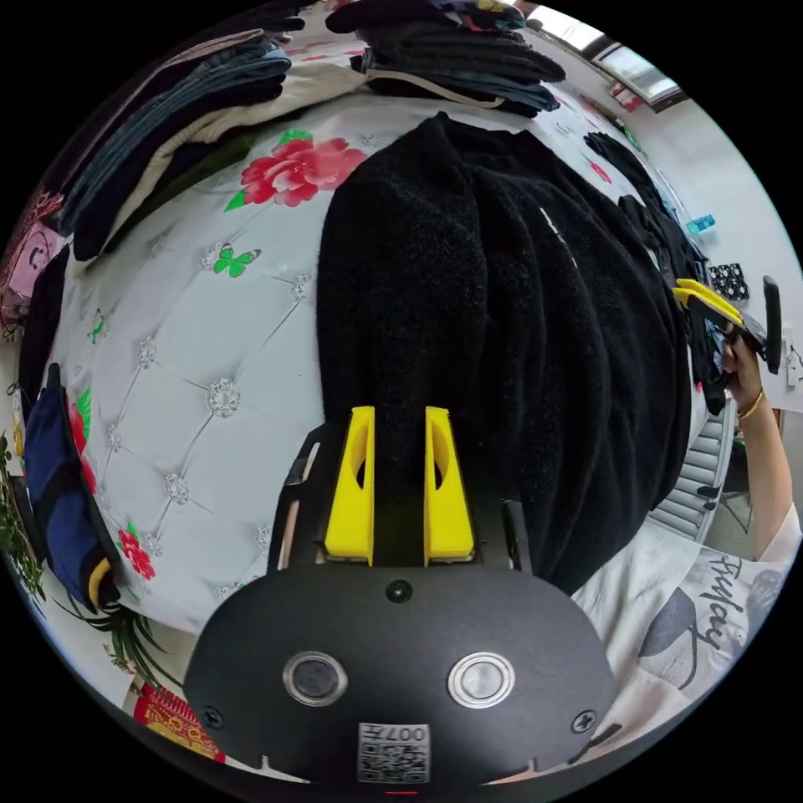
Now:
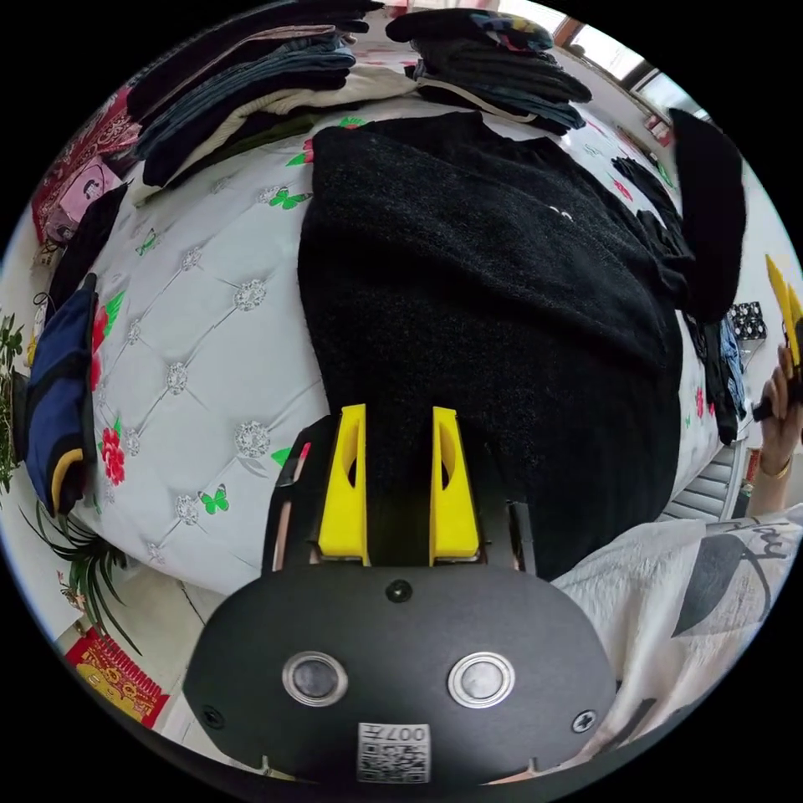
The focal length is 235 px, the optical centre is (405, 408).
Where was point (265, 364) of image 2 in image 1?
[264, 472]
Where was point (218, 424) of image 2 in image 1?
[235, 529]
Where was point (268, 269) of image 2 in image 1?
[233, 365]
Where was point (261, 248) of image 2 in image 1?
[218, 335]
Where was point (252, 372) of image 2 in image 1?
[253, 481]
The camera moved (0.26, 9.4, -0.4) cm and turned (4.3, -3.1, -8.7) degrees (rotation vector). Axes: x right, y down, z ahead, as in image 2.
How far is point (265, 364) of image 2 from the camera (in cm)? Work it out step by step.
Same point in image 1: (264, 472)
Lens distortion: too large to triangulate
Depth ≈ 19.3 cm
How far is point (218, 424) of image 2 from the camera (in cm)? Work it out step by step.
Same point in image 1: (235, 529)
Lens distortion: too large to triangulate
Depth ≈ 18.6 cm
